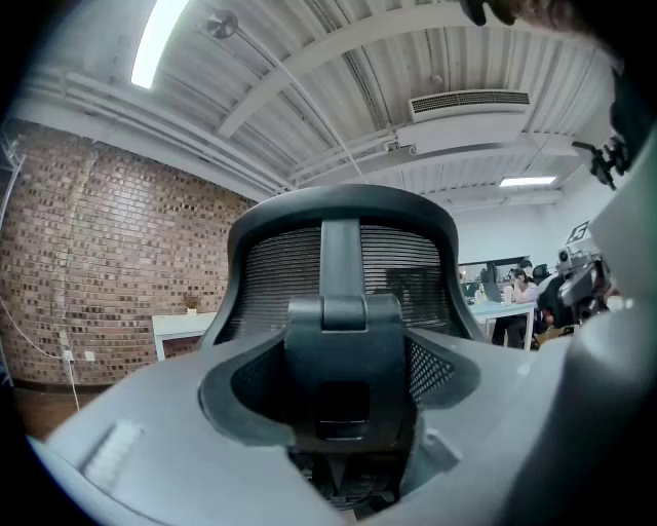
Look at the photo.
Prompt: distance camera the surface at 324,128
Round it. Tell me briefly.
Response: About 237 cm.

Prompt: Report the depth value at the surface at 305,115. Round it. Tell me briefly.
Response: About 206 cm.

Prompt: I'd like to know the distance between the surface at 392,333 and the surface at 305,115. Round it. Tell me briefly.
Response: The distance is about 321 cm.

